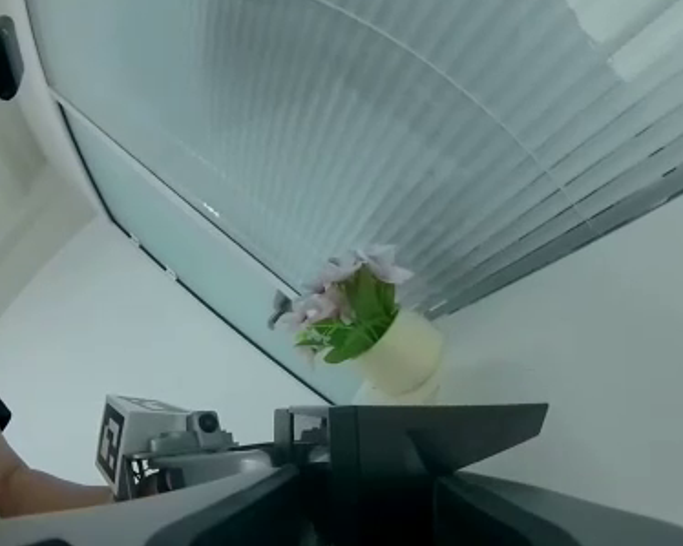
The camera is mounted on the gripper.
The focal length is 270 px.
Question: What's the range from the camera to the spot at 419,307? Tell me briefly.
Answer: The spot at 419,307 appears at a camera distance of 506 mm.

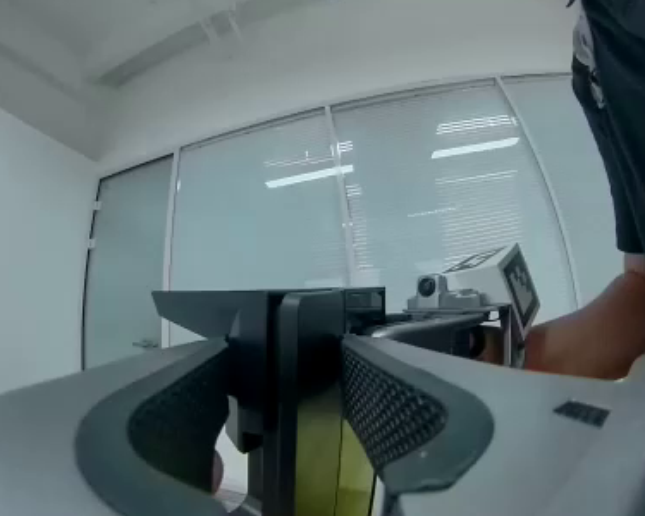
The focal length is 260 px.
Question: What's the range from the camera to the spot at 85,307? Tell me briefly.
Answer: The spot at 85,307 appears at a camera distance of 1534 mm.

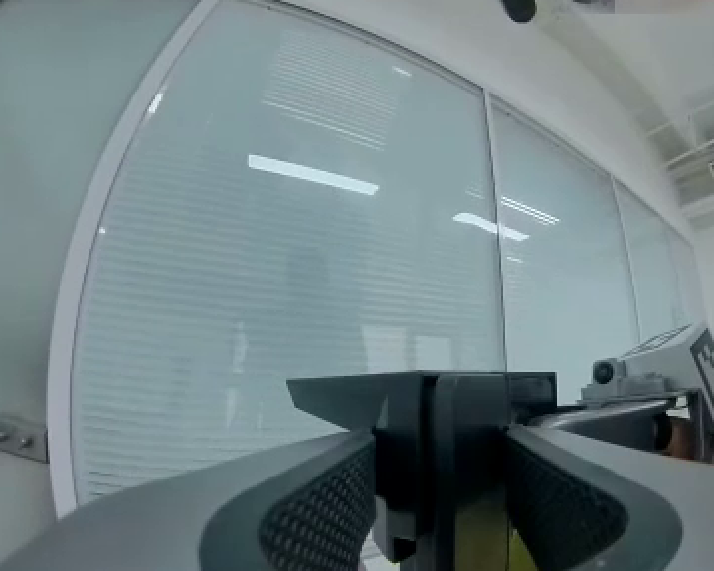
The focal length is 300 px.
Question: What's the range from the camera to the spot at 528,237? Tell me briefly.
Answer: The spot at 528,237 appears at a camera distance of 920 mm.

